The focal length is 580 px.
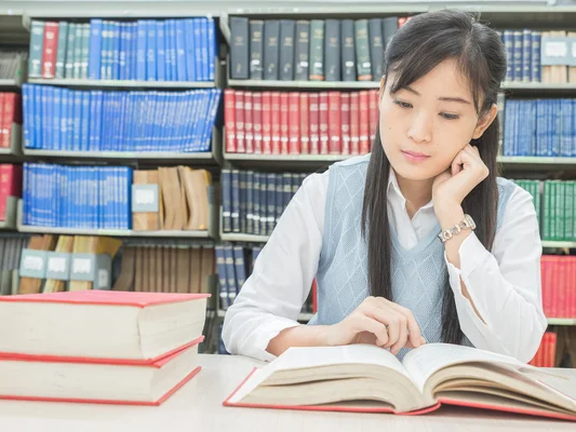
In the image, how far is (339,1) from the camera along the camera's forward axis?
3.19 m

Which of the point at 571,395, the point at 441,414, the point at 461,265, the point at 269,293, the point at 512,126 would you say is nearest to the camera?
the point at 441,414

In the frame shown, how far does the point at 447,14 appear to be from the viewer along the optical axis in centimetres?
110

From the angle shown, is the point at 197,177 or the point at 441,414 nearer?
the point at 441,414

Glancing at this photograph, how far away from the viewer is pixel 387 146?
1107 mm

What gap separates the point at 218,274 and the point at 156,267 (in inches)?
14.3

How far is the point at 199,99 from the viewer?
2728 millimetres

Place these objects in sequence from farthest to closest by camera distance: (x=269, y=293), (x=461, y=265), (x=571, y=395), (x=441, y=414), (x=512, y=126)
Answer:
(x=512, y=126), (x=269, y=293), (x=461, y=265), (x=571, y=395), (x=441, y=414)

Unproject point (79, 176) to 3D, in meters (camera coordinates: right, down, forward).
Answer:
(-0.99, -0.19, 2.77)

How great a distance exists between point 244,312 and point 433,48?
596 mm

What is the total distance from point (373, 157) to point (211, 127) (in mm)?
1581

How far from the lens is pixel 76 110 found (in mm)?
2780

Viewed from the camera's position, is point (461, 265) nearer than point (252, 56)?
Yes

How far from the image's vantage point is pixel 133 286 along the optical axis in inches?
115

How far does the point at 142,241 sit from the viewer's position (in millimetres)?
3057

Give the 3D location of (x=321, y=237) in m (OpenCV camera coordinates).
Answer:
(0.07, 0.05, 1.26)

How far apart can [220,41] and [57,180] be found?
1063mm

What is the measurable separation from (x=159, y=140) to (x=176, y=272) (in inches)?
25.4

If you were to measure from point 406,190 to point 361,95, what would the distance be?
1509 mm

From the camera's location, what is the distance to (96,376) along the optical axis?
619 millimetres

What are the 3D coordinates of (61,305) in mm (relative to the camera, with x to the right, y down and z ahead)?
(-241, 95, 622)

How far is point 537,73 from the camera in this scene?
2656 mm
